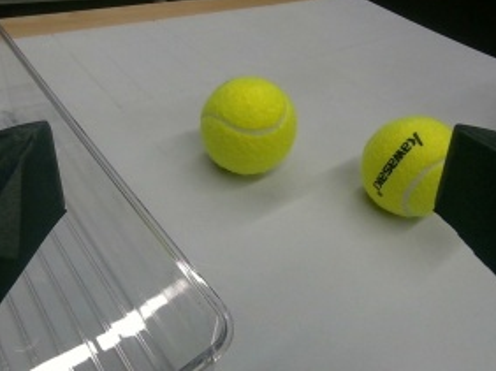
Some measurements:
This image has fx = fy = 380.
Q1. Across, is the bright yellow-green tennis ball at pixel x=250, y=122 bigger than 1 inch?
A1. Yes

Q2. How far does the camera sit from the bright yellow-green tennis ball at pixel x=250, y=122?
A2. Around 9.1 inches

